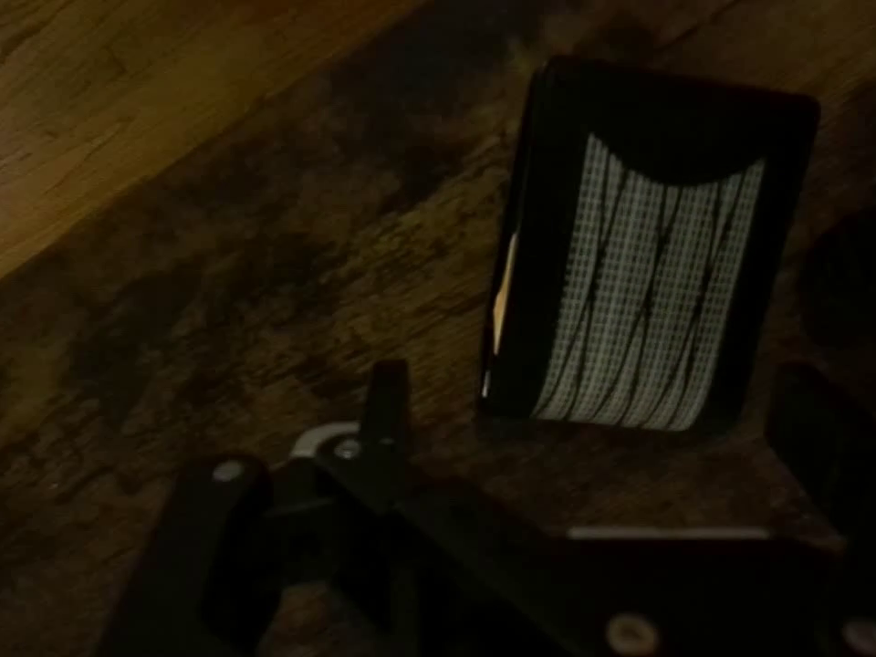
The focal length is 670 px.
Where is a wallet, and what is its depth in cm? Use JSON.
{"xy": [651, 283], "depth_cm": 20.5}
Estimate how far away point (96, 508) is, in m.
0.249
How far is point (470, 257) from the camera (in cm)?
22.9
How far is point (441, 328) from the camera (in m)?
0.236
